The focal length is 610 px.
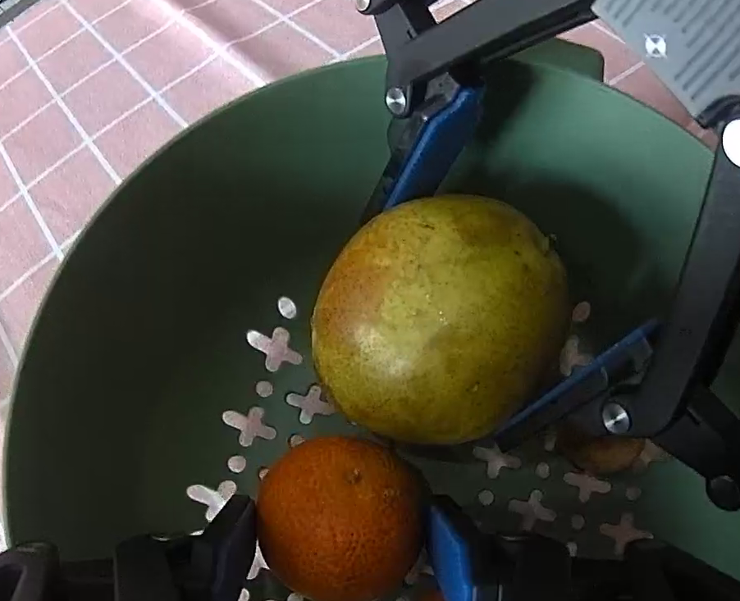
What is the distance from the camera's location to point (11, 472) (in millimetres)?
113

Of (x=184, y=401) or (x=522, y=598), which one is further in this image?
(x=184, y=401)

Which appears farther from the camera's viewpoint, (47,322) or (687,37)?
(47,322)

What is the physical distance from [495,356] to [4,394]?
0.620 ft

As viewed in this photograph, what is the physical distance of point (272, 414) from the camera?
19.7 cm

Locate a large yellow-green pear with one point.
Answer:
[437,317]

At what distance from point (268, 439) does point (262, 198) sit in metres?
0.077

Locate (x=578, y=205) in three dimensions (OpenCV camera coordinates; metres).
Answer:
(0.063, -0.029, 0.176)

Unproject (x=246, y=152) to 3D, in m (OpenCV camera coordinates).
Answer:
(-0.033, -0.041, 0.163)

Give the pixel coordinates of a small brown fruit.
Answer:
(603, 452)

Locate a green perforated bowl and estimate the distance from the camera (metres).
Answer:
(146, 342), 0.162 metres

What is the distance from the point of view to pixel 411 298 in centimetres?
13.4

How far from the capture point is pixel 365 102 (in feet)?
0.539

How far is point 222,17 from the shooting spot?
0.297 meters

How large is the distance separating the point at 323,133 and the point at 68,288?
0.265 feet

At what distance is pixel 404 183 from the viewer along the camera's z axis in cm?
15.5

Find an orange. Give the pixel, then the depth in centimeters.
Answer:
(340, 517), 13.8 centimeters

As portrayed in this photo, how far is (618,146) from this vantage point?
15.6cm

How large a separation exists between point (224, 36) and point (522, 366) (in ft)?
0.785

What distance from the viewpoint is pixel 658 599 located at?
7.3 cm
